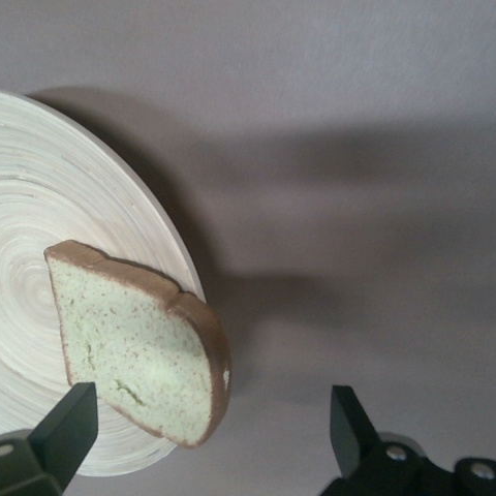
* **the bread forward distance from tips along the tool axis:** 86 millimetres.
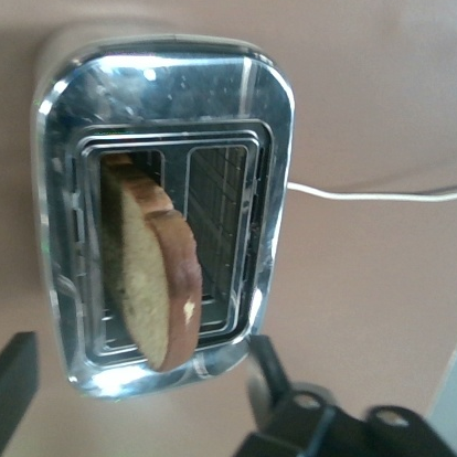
* **the toaster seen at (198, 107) forward distance from tips along the tool axis:** 82 millimetres.
